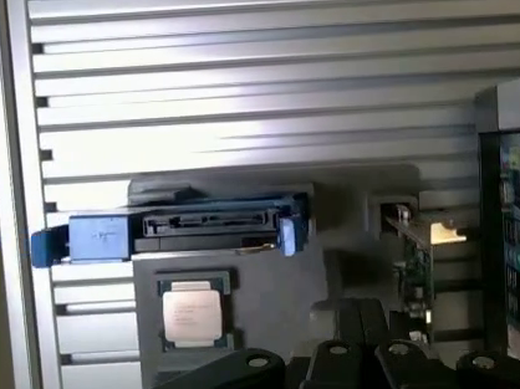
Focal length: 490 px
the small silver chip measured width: 4.3 centimeters
